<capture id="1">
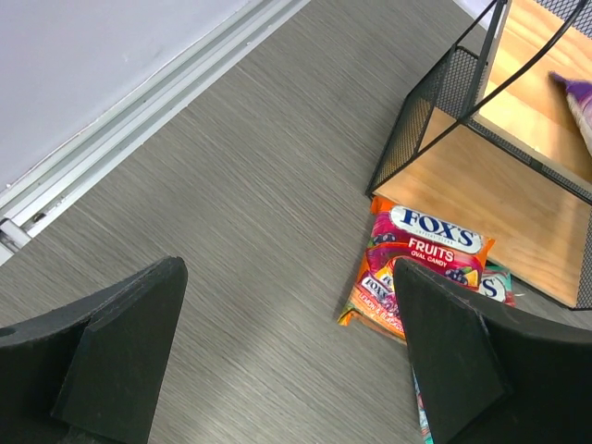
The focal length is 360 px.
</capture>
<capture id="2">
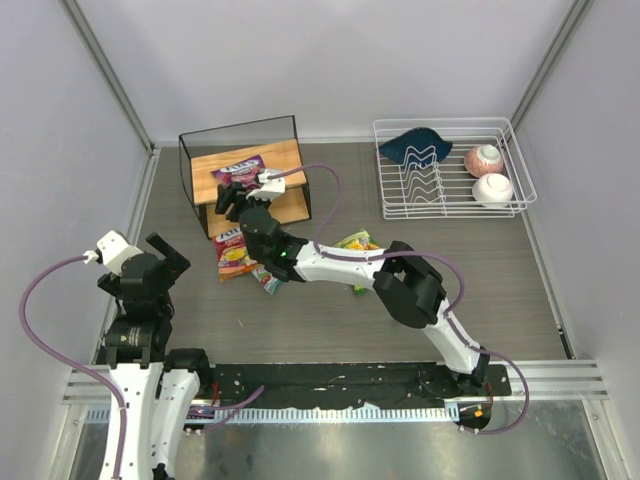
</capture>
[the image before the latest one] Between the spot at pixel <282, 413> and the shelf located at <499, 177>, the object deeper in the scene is the shelf located at <499, 177>.
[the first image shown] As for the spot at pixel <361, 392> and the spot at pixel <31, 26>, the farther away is the spot at pixel <361, 392>.
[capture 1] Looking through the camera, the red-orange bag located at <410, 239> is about thirty-six centimetres away.
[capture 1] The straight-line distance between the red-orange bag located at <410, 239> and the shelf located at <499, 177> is eighteen centimetres.
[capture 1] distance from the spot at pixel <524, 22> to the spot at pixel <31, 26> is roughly thirty-eight centimetres
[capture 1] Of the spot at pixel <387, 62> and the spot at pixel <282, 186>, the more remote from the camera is the spot at pixel <387, 62>.
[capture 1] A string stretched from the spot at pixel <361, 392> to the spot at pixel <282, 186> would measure twenty-two centimetres.
